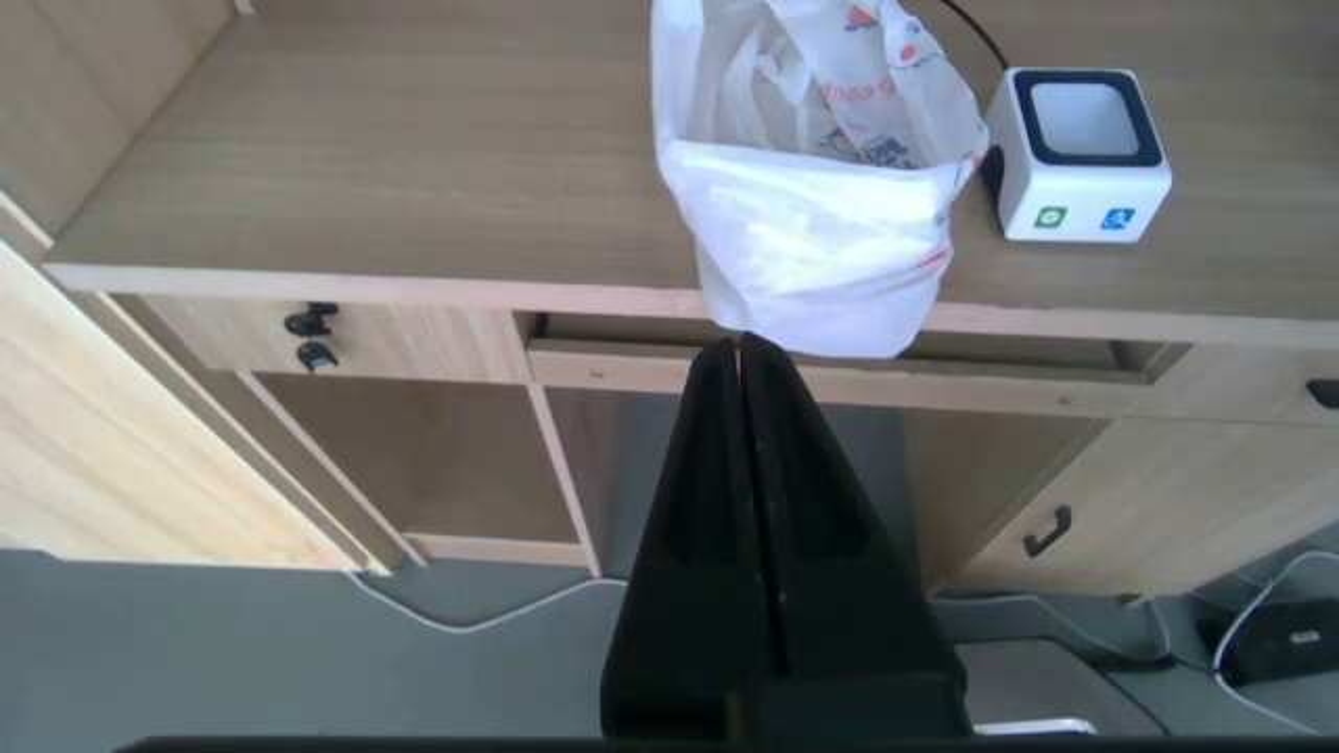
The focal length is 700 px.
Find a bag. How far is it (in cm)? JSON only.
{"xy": [821, 128], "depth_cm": 55.3}
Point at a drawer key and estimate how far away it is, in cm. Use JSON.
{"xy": [304, 323], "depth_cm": 50.9}
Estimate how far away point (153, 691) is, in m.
1.005
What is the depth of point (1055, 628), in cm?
101.7
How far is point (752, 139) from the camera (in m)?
0.535
